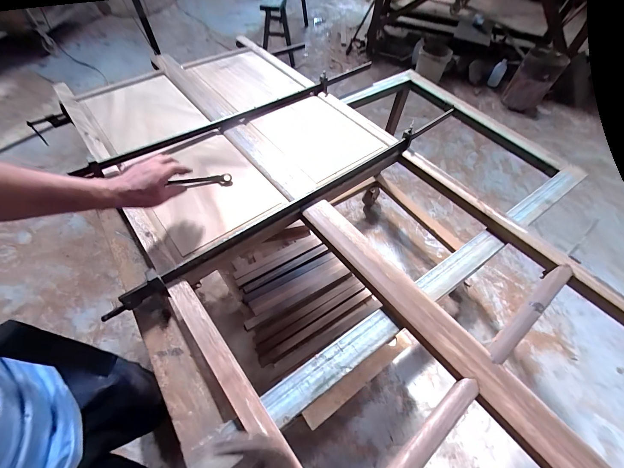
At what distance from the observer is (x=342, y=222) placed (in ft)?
2.06

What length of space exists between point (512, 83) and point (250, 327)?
2585mm

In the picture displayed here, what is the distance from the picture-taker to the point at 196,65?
92.3 centimetres

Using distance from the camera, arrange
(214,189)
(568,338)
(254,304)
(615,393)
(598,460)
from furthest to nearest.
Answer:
(568,338), (615,393), (254,304), (214,189), (598,460)

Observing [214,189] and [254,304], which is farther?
[254,304]

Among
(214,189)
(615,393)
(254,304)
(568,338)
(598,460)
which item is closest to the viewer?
(598,460)

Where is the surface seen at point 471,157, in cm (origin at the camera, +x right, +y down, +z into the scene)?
(111.4, -53.7, 196.6)

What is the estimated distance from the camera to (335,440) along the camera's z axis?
102.3cm

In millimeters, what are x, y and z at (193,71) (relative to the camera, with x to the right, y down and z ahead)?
(-383, -525, 908)

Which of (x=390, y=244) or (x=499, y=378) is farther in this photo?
(x=390, y=244)

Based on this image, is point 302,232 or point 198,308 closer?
point 198,308

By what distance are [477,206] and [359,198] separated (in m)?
0.93

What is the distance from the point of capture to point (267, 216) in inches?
24.07

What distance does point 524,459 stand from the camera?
3.312ft

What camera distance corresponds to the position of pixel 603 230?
5.113 feet

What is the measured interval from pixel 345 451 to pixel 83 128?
1318mm

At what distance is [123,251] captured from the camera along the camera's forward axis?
23.61 inches

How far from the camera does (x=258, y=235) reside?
2.011ft

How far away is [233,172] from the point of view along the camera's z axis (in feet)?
2.28

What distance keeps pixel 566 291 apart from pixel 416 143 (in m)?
1.25

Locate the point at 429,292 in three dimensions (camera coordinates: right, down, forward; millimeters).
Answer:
(242, 121, 581)

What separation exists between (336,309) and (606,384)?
1128 millimetres

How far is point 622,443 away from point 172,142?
181.8 cm
